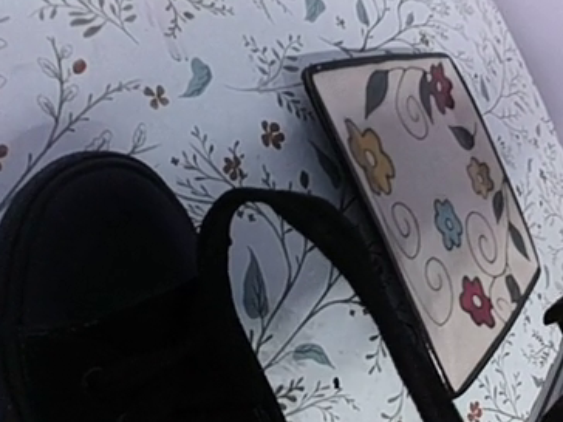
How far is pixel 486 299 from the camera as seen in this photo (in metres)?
0.35

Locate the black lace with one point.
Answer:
(398, 331)

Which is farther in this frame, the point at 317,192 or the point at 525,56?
the point at 525,56

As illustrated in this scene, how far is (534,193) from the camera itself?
0.52 meters

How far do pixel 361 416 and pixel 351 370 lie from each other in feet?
0.08

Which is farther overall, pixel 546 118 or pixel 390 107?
pixel 546 118

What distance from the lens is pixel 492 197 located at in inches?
16.09

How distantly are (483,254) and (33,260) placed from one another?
1.049 ft

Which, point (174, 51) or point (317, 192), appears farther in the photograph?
point (317, 192)

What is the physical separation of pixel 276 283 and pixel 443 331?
0.12 m

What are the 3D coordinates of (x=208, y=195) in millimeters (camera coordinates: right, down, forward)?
(-33, -7, 233)

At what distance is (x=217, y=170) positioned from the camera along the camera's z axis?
242 millimetres

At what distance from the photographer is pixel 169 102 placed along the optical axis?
234 mm

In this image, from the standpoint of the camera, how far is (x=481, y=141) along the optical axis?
16.56 inches

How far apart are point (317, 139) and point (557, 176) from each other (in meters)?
0.44

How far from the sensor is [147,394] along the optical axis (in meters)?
0.14

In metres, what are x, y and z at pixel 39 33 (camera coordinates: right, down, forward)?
(-0.102, -0.074, 0.197)

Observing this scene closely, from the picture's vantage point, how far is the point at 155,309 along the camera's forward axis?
0.15 metres
